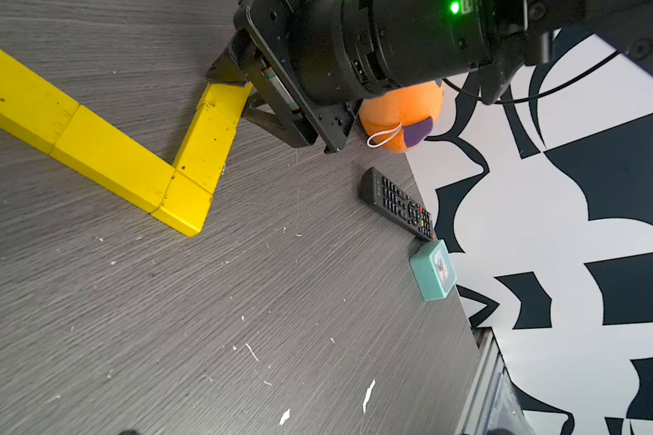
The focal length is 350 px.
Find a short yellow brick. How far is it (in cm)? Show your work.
Position in the image: (92, 149)
Endpoints: (101, 185), (130, 138)
Span in the image = √((130 - 101)² + (185 - 138)²) = 55 px
Real span ≈ 3.2 cm
Depth = focal length × real span / span in the image = 350 × 3.2 / 55 = 20.4 cm
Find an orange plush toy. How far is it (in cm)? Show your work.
Position in the image: (401, 114)
Endpoints: (366, 130), (441, 108)
Span in the image = √((441 - 366)² + (130 - 108)²) = 78 px
Real span ≈ 8.2 cm
Depth = focal length × real span / span in the image = 350 × 8.2 / 78 = 36.8 cm
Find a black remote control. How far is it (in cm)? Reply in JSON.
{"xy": [380, 193], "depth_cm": 41.5}
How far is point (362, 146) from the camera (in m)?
0.451
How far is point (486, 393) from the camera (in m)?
0.569
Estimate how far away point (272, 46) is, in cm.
18.7
